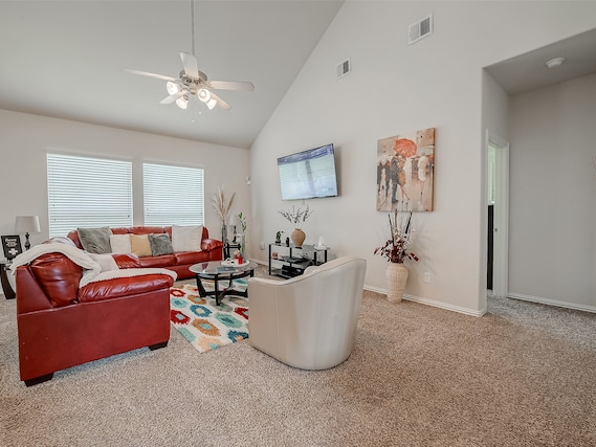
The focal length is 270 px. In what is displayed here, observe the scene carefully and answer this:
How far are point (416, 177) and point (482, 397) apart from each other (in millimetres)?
2447

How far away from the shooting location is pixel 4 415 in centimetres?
148

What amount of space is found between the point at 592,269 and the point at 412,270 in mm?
1892

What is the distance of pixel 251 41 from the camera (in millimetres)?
4113

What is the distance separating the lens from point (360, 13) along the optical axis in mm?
4002

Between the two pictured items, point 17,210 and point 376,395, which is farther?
point 17,210

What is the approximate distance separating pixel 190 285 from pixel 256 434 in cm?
325

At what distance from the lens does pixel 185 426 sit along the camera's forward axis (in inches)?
56.1

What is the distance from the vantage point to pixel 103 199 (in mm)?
4790

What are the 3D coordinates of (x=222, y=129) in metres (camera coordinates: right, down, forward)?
(-1.61, -2.00, 5.66)

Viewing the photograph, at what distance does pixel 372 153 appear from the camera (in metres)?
4.00

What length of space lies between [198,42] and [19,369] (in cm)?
416

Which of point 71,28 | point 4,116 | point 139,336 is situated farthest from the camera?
point 4,116

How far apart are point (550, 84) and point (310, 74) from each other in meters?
3.34

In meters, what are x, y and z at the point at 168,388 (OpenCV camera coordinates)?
(-0.85, 1.08, 1.74)

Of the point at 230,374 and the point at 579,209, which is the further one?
the point at 579,209

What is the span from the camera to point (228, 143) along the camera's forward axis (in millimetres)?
6256

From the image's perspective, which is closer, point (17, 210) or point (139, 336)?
point (139, 336)

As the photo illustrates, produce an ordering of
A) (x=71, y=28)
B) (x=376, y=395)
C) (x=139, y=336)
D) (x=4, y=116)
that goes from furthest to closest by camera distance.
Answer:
(x=4, y=116) > (x=71, y=28) > (x=139, y=336) > (x=376, y=395)

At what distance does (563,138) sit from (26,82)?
6.98 meters

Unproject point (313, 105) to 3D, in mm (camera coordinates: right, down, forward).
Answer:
(270, -2112, 4839)

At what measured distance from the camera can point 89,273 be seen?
6.42 feet

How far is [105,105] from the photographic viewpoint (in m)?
4.30
